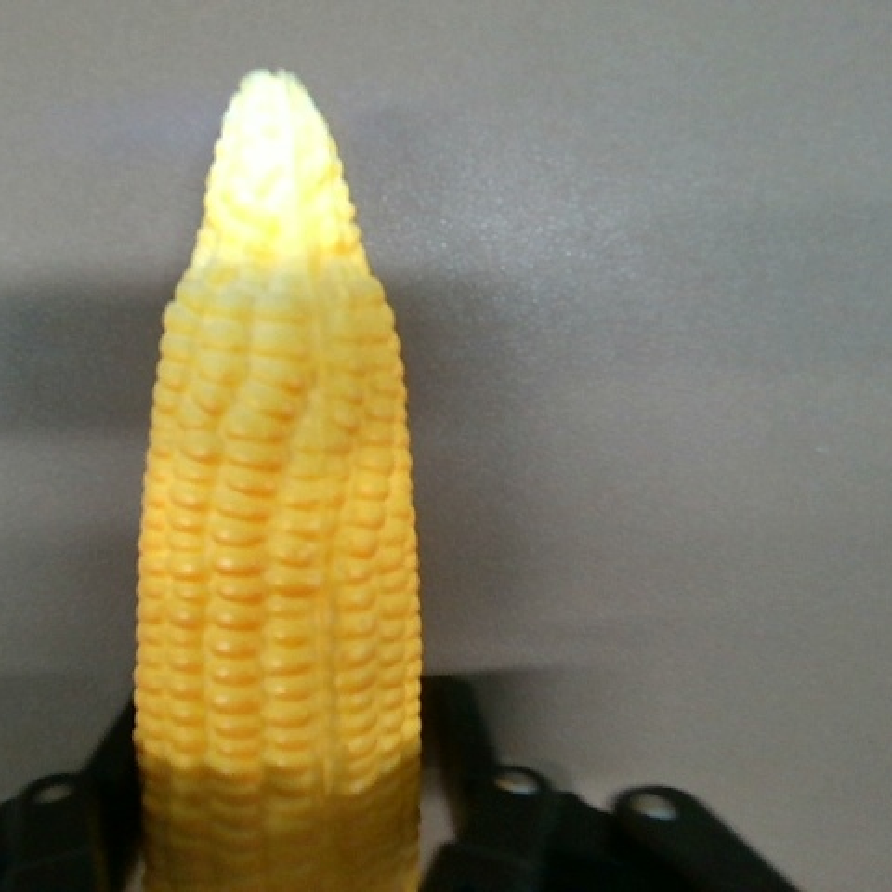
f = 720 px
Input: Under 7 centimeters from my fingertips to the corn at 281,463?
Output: No
